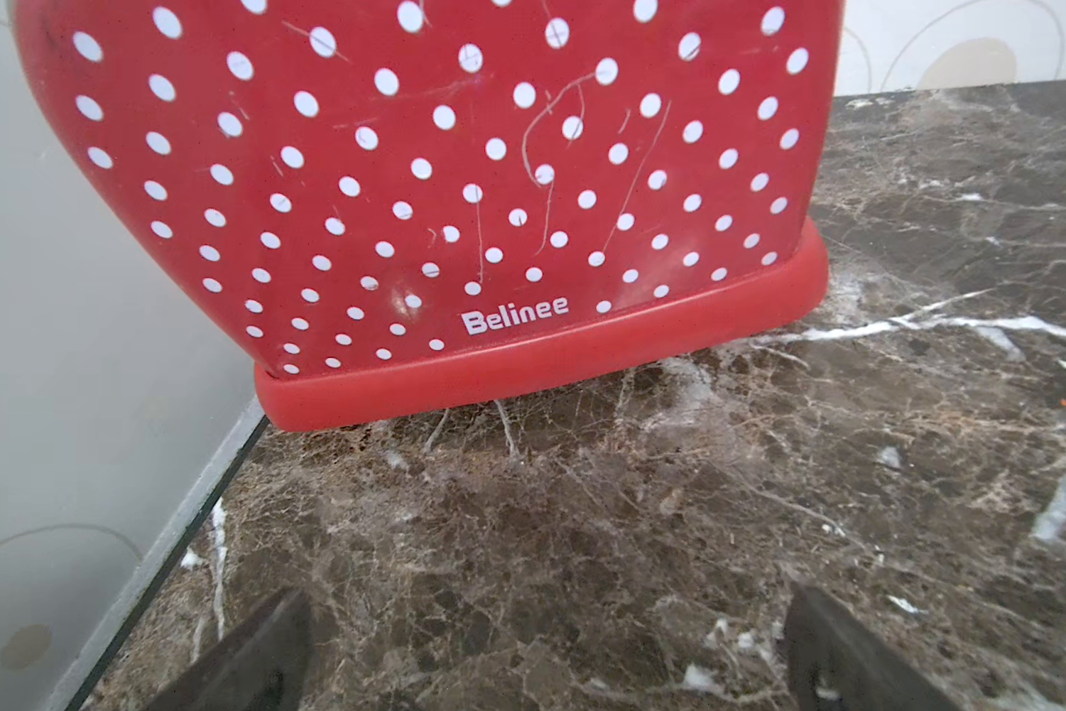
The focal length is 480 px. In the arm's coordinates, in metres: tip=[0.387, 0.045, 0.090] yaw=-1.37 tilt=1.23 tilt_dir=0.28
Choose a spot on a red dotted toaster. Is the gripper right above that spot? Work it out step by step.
Red dotted toaster: at (432, 140)
Spot straight below the gripper: (598, 693)
Gap right in the image ≈ -0.026 m
Gap up in the image ≈ 0.109 m
Image right, in the arm's axes = (cos(yaw), sin(yaw)) = (cos(-1.37), sin(-1.37)) = (0.199, -0.980)
Image up, in the arm's axes = (-sin(yaw), cos(yaw)) = (0.980, 0.199)
Move = gap right · image right + gap up · image up = -0.026 · (0.199, -0.980) + 0.109 · (0.980, 0.199) = (0.102, 0.047) m
New position = tip + move = (0.387, 0.045) + (0.102, 0.047) = (0.489, 0.092) m
Distance to move = √(0.102² + 0.047²) = 0.112 m
Lined up (within 0.02 m)? 0.112 ≥ 0.02, so no
